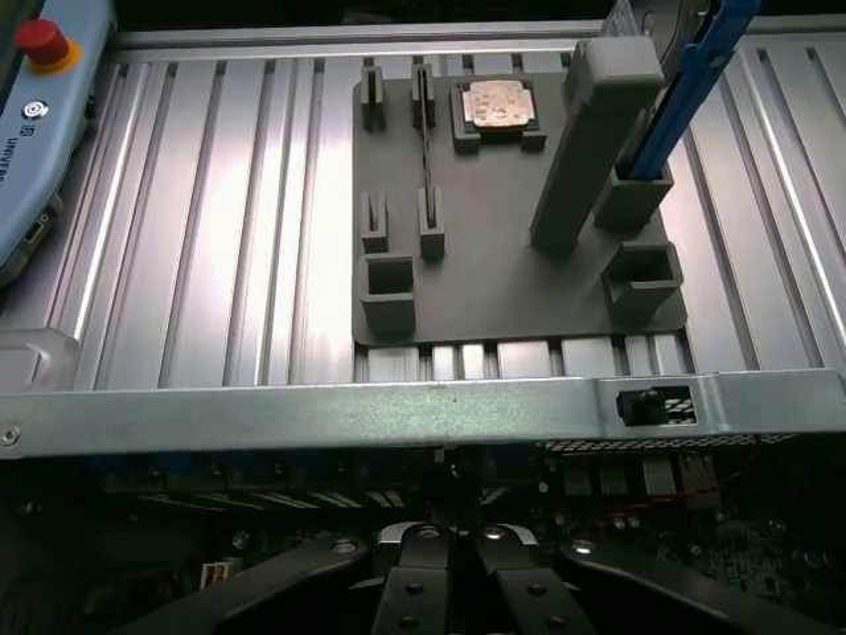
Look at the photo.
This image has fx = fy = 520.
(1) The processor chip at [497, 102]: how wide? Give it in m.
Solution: Just about 0.050 m.
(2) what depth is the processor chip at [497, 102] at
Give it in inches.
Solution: Roughly 14.9 in.
